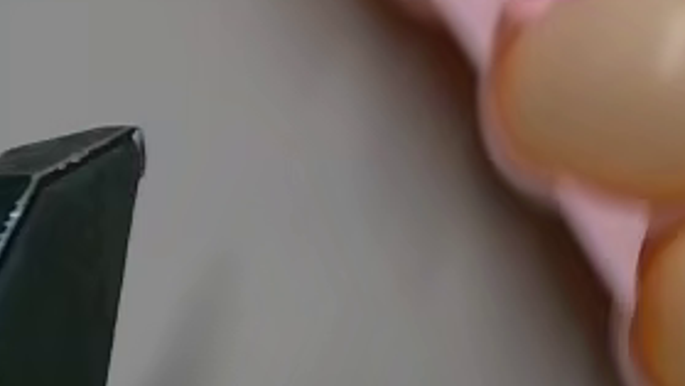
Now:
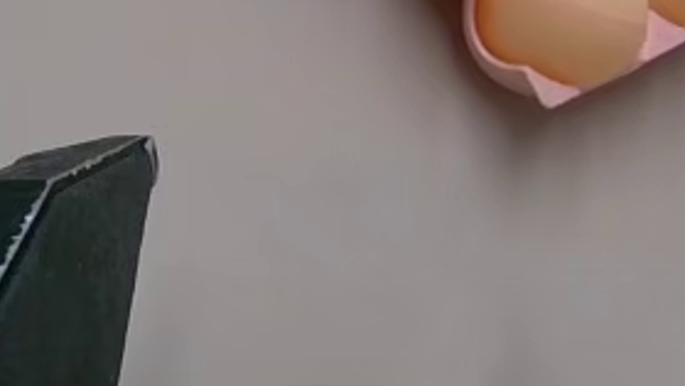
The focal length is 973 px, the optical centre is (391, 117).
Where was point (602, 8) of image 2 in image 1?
out of view
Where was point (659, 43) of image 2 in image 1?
out of view
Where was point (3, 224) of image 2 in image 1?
on the gripper
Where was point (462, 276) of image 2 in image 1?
out of view
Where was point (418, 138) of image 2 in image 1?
out of view
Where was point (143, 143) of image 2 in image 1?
on the gripper
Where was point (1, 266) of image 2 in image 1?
on the gripper
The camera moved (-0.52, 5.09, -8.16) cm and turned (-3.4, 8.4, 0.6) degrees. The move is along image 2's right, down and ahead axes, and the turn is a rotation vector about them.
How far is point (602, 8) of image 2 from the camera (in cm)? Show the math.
In image 1: out of view, so can't triangulate
Estimated depth ≈ 23.1 cm
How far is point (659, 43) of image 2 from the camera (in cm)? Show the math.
In image 1: out of view, so can't triangulate
Estimated depth ≈ 25.2 cm
